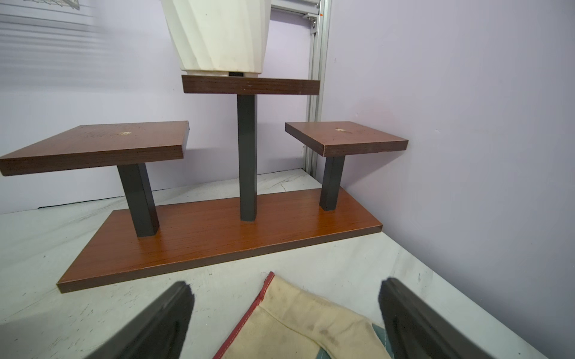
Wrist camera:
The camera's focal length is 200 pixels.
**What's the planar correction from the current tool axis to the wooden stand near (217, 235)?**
10.8 centimeters to the left; 13.7 centimeters down

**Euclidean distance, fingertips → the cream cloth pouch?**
around 16.0 centimeters

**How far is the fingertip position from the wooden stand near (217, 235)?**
around 25.6 centimeters

